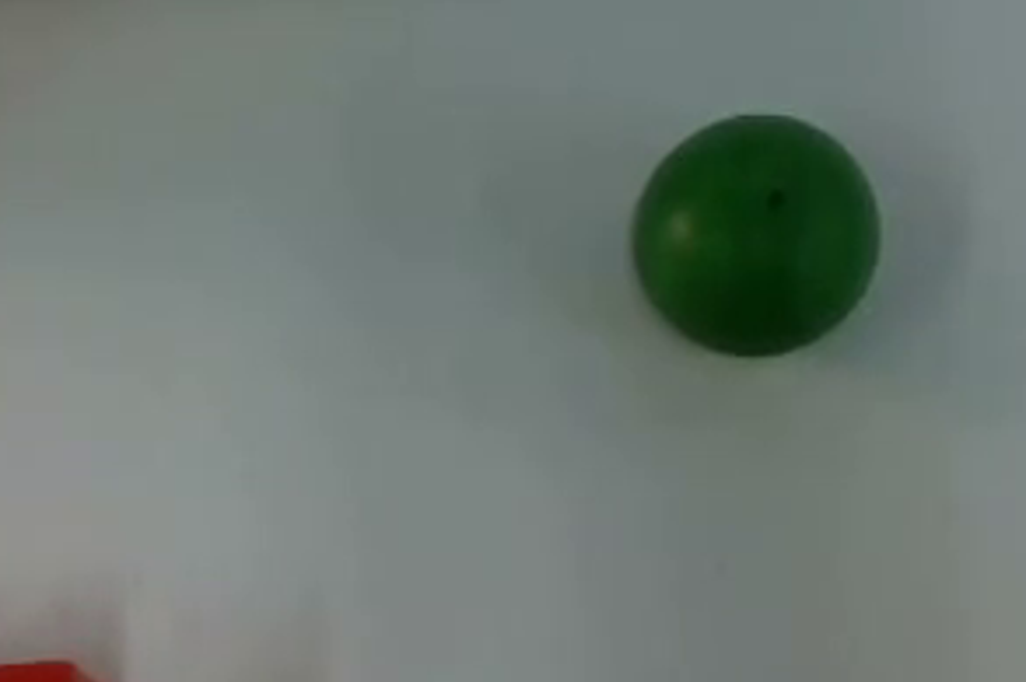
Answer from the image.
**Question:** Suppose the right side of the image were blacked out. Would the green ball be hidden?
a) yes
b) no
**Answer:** a

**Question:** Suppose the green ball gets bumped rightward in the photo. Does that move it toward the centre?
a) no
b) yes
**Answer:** a

